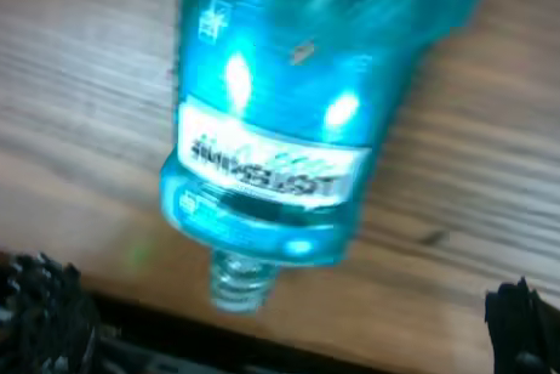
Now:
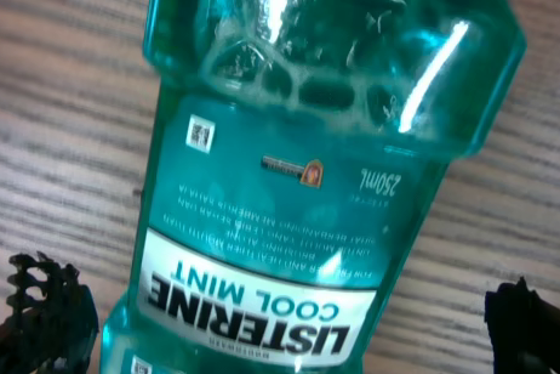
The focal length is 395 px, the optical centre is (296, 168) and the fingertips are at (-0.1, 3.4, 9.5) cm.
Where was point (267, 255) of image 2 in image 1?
[272, 119]
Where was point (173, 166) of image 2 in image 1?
[195, 51]
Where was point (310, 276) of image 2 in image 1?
[310, 134]
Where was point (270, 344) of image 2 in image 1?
[278, 187]
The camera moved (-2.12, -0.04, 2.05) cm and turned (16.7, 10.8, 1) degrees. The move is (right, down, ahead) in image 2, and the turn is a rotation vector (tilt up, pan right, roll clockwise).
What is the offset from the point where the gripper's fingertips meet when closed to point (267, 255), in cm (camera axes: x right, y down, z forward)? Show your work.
In image 1: (272, 119)
Lens distortion: small
With the camera's turn undone = (272, 119) rotated by (-16.7, -10.8, -1) degrees = (195, 237)
Shift in x = 195 − 267 = -72 px
Pixels from centre = 195 − 296 = -101 px
Depth = (focal length × move right − pixels from centre × move ahead) / shift = (395 × (-2.12) − (-101) × 2.05) / (-72) = (-837.4 − (-207.05)) / (-72) = -630.35 / (-72) = 8.8 cm
Right of the camera = (x − centre x) × depth / focal length = (267 − 296) × 8.8 / 395 = -0.6 cm
Down from the camera = (y − centre y) × depth / focal length = (255 − 168) × 8.8 / 395 = 1.9 cm
From the fingertips = (right, down, depth) − fingertips = (-0.6, 1.9, 8.8) − (-0.1, 3.4, 9.5) = (-0.5, -1.5, -0.7) cm
Is that point where the fingertips would close? maybe
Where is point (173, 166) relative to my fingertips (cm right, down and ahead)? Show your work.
In image 1: (195, 51)
Lens distortion: small
With the camera's turn undone = (195, 51) rotated by (-16.7, -10.8, -1) degrees = (115, 168)
Shift in x = 115 − 173 = -58 px
Pixels from centre = 115 − 296 = -181 px
Depth = (focal length × move right − pixels from centre × move ahead) / shift = (395 × (-2.12) − (-181) × 2.05) / (-58) = (-837.4 − (-371.05)) / (-58) = -466.35 / (-58) = 8.0 cm
Right of the camera = (x − centre x) × depth / focal length = (173 − 296) × 8.0 / 395 = -2.5 cm
Down from the camera = (y − centre y) × depth / focal length = (166 − 168) × 8.0 / 395 = 0.0 cm
From the fingertips = (right, down, depth) − fingertips = (-2.5, 0.0, 8.0) − (-0.1, 3.4, 9.5) = (-2.4, -3.4, -1.5) cm
Is that point where the fingertips would close? no
